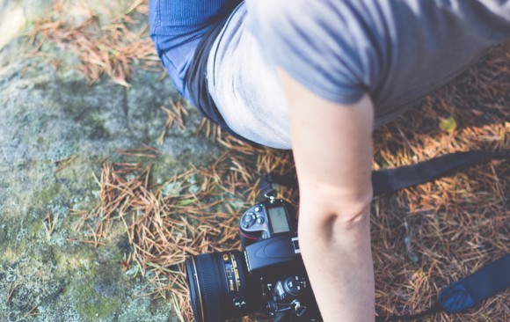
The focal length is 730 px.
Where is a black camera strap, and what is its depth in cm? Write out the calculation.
Position in the image: (400, 172)
Edges: (261, 190), (509, 157)
Apparent size = √((509 - 261)² + (190 - 157)²) = 250 px
Physical size ≈ 33.0 cm
Distance from the camera = focal length · physical size / apparent size = 730 · 33.0 / 250 = 96.4 cm
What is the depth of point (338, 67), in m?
0.601
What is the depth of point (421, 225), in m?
0.943
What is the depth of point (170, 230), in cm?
93.2
